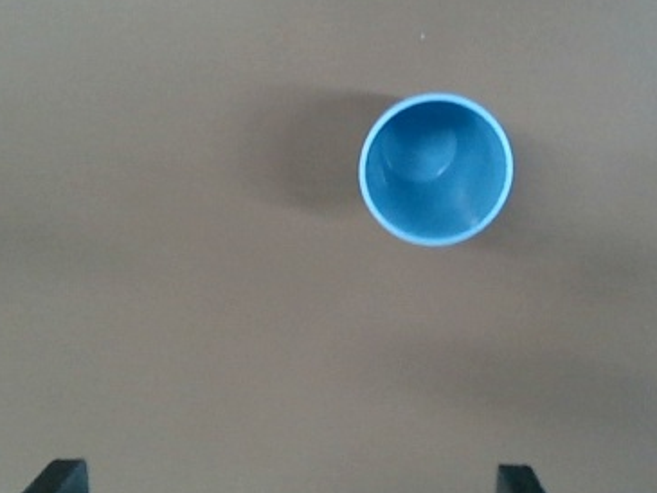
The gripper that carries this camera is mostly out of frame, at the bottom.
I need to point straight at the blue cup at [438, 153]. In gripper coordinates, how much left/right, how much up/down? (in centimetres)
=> right: 7.4, then up: 7.4
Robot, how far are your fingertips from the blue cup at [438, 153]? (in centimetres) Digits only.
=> 31.7
